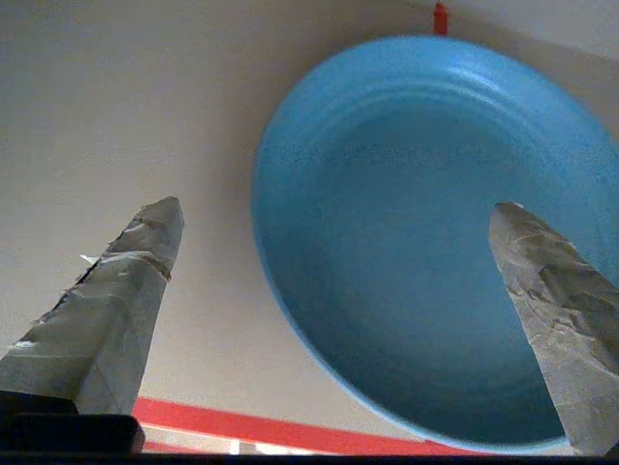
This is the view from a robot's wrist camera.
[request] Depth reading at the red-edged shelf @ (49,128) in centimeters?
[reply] 18.7 cm
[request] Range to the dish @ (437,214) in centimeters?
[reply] 21.4 cm
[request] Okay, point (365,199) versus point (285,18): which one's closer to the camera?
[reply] point (365,199)
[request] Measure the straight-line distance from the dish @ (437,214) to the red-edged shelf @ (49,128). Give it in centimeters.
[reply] 18.9 cm
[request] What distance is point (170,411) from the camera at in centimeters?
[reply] 16.1 cm
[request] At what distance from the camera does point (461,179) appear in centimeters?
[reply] 22.6 cm
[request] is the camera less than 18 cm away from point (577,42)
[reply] no
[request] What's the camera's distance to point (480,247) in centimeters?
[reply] 21.2 cm
